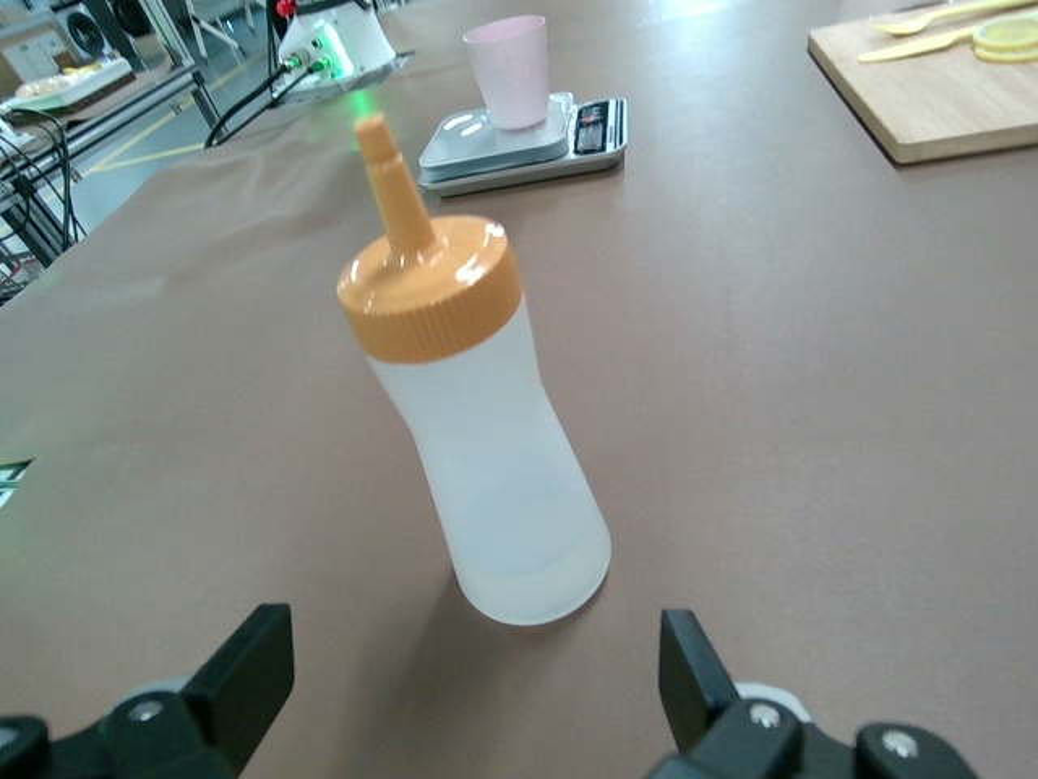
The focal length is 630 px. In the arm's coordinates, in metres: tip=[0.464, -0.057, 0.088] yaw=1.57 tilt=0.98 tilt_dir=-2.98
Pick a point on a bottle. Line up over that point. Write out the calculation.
Bottle: at (433, 304)
Going straight down, the gripper lands at: (555, 745)
Offset right in the image ≈ 0.003 m
Offset up in the image ≈ 0.055 m
Image right, in the arm's axes = (cos(yaw), sin(yaw)) = (cos(1.57), sin(1.57)) = (0.001, 1.000)
Image up, in the arm's axes = (-sin(yaw), cos(yaw)) = (-1.000, 0.001)
Move = offset right × image right + offset up × image up = 0.003 × (0.001, 1.000) + 0.055 × (-1.000, 0.001) = (-0.055, 0.003) m
Target = tip + move = (0.464, -0.057) + (-0.055, 0.003) = (0.409, -0.054) m
Length of the move = √((-0.055)² + 0.003²) = 0.055 m
Already lined up (within 0.02 m)? 0.055 ≥ 0.02, so no
